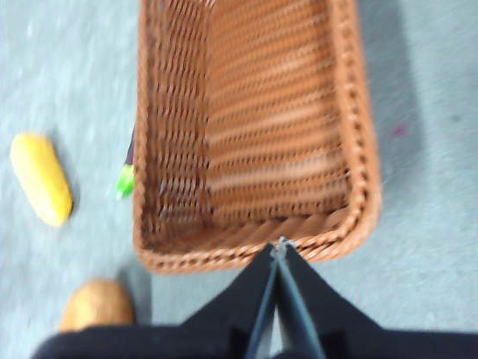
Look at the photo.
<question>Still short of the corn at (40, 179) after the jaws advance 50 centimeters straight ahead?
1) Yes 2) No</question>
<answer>2</answer>
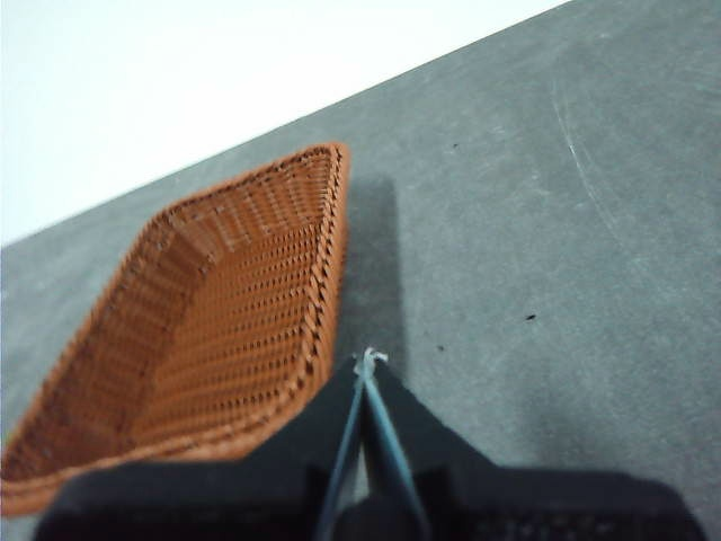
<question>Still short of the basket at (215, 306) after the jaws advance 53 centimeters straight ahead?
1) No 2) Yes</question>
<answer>1</answer>
